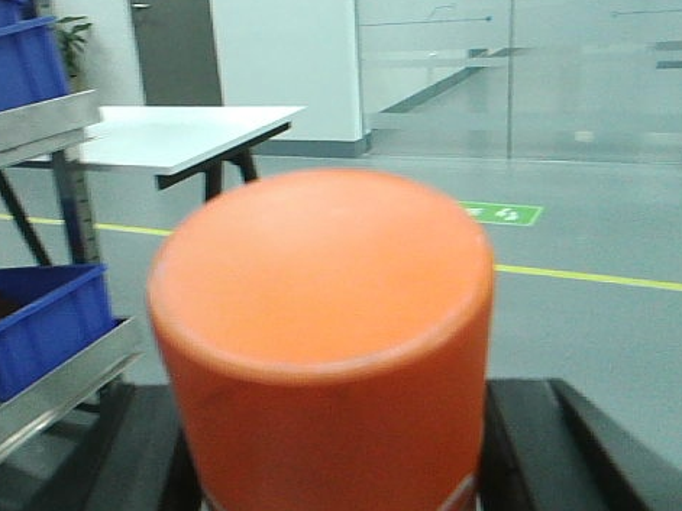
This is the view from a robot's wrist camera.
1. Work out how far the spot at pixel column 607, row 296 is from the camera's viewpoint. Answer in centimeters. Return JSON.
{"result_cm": 267.1}
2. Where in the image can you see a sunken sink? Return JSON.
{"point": null}
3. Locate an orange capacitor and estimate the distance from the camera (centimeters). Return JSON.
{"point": [325, 388], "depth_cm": 7.3}
